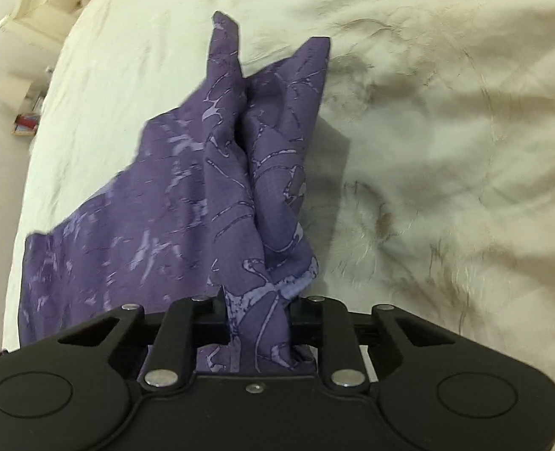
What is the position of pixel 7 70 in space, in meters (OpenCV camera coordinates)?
(-1.481, -0.865, 1.111)

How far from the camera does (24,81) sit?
3.843 feet

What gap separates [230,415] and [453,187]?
0.498 feet

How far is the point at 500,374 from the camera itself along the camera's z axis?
5.2 cm

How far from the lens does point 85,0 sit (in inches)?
39.35

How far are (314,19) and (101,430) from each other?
11.52 inches

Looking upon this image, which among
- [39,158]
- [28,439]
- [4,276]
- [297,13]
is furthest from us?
[4,276]

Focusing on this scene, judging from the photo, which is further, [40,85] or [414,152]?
[40,85]

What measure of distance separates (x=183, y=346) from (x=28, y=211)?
0.948 meters

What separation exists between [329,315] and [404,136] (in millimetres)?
128

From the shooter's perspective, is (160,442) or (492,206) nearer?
(160,442)

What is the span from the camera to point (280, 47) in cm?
25.0

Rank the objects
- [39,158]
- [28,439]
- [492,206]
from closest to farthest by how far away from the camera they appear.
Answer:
[28,439]
[492,206]
[39,158]

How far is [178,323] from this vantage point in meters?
0.081

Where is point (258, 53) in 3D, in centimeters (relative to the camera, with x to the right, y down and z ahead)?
(-1.6, -16.2, 26.7)

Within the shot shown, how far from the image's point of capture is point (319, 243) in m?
0.192

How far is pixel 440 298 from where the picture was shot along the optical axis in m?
0.145

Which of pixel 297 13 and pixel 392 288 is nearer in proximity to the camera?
pixel 392 288

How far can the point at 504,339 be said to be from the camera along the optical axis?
11.9 cm

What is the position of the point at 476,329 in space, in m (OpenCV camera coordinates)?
(0.101, 0.053, 0.131)

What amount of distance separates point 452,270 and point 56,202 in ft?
2.326

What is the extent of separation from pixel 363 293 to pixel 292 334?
8.5 centimetres

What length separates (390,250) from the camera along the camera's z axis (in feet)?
0.542
